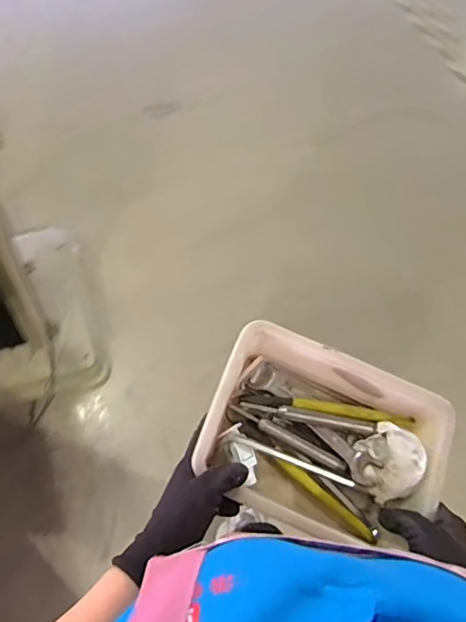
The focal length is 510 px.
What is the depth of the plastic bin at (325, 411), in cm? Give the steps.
Opposite edges: (212, 399), (440, 495)
Physical size ≈ 25.6 cm
Size in pixels = sqrt((440 - 212)^2 + (495 - 399)^2) = 247 px
Depth = focal length * physical size / size in pixels = 510 * 25.6 / 247 = 52.9 cm
